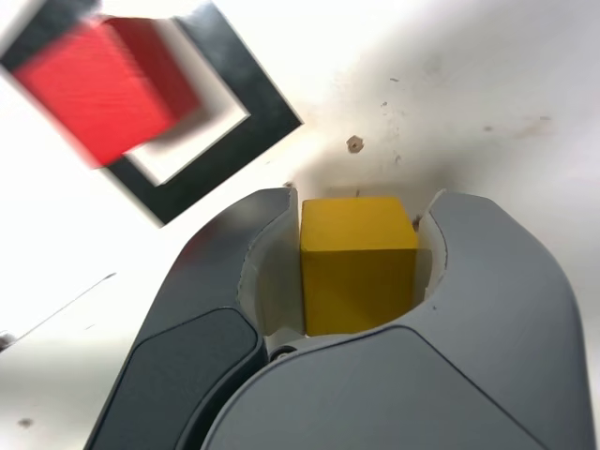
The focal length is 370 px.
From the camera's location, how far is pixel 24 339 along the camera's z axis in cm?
25.7

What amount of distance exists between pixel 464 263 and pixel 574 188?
14.8cm

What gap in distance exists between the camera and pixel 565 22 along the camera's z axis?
0.473 feet

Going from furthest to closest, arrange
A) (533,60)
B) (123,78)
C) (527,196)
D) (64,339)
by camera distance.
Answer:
1. (64,339)
2. (527,196)
3. (533,60)
4. (123,78)

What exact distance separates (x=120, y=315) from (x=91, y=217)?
0.073 m

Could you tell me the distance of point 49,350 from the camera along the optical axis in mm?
261

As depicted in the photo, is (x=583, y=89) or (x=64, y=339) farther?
(x=64, y=339)

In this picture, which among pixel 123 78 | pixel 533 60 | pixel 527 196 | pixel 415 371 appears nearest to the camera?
pixel 415 371

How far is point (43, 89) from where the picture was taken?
0.424ft

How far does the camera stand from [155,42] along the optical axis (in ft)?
0.481

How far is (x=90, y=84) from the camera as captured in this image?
12.7cm

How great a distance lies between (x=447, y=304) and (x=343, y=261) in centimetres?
5.0

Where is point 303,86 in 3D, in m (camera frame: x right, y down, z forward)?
(0.003, -0.062, 0.162)

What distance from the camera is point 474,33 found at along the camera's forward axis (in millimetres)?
148

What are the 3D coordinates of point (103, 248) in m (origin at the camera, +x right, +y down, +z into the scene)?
(-0.113, 0.014, 0.213)

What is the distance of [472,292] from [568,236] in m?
0.166

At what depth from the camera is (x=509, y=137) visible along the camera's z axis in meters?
0.168

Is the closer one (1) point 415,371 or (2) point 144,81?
(1) point 415,371

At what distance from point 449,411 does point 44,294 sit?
0.262 meters

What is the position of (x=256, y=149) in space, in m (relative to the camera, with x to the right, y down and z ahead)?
(-0.020, -0.037, 0.178)

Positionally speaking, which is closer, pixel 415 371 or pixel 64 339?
pixel 415 371

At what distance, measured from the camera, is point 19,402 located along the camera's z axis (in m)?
0.295

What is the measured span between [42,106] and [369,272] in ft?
0.428
